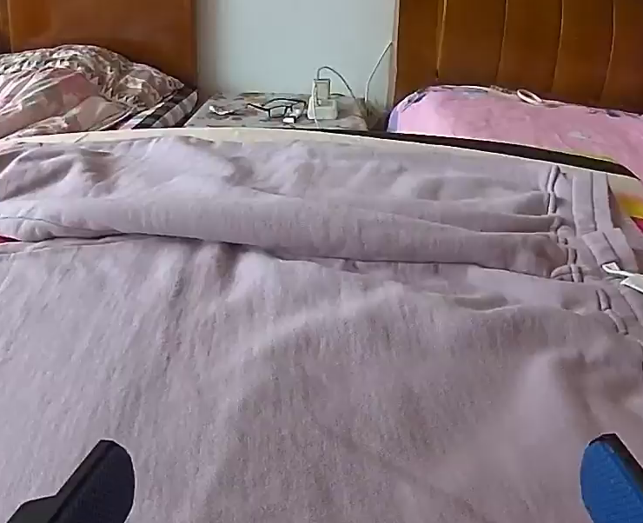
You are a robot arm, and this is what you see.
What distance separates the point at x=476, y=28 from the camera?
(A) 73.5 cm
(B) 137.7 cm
B

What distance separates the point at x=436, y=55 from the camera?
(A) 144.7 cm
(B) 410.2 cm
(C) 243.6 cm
A

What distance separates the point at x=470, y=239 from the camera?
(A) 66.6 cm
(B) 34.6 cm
B

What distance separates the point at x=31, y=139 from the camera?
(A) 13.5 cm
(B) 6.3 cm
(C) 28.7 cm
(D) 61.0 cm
D

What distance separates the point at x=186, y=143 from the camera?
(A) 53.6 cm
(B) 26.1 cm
A

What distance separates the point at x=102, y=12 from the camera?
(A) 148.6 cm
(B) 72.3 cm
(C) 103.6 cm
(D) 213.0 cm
A

